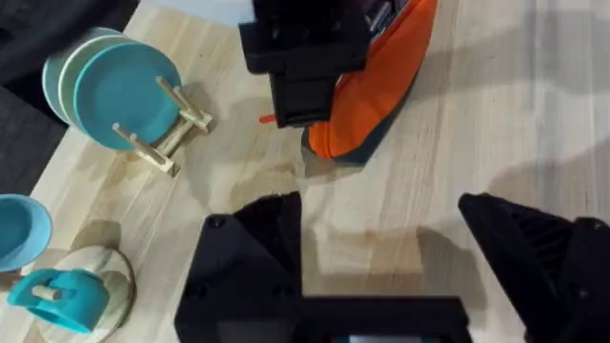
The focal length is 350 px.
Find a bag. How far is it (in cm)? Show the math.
Location: (381, 87)
Opposite edges: (315, 152), (434, 18)
Apparent span = √((434 − 315)² + (152 − 18)²) = 179 px
Real span ≈ 17.6 cm
Depth = focal length × real span ÷ apparent span = 350 × 17.6 ÷ 179 = 34.4 cm
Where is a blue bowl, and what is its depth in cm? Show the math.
Location: (14, 233)
Opposite edges: (26, 195), (26, 264)
Apparent span = 264 − 195 = 69 px
Real span ≈ 5.2 cm
Depth = focal length × real span ÷ apparent span = 350 × 5.2 ÷ 69 = 26.4 cm
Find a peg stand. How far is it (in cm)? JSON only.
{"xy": [46, 292], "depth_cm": 25.8}
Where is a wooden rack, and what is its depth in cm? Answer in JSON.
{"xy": [170, 146], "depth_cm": 40.4}
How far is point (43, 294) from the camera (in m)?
0.258
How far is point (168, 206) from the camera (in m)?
0.384
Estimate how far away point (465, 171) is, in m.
0.352
